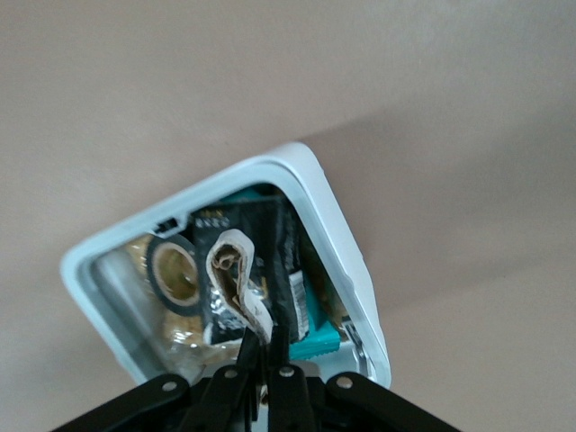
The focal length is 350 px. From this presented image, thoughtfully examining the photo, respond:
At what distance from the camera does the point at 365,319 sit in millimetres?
171

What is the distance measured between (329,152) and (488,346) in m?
0.219

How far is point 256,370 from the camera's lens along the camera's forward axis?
0.131 m

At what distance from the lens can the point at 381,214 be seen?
27.9 centimetres

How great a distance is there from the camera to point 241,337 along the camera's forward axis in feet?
0.624

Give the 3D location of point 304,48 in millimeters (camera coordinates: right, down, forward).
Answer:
(10, -121, 248)

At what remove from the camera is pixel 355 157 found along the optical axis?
0.267 meters

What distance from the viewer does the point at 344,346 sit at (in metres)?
0.201

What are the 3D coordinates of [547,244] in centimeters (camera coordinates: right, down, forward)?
(20.0, 2.1, 26.7)

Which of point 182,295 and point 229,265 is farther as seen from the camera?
point 182,295

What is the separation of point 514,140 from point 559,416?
0.259 meters

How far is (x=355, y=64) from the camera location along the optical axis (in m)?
0.246

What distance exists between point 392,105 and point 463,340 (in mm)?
212

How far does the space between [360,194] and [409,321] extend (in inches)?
4.90

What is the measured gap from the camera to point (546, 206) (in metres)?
0.258

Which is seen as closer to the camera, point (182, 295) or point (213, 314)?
point (213, 314)

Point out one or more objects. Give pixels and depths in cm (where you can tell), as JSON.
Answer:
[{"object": "curled white strip", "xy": [236, 283], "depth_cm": 14.3}, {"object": "open bin", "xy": [347, 261]}, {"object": "dark wrapper", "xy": [262, 238], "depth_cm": 18.3}]

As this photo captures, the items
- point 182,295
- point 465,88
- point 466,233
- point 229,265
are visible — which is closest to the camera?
point 229,265
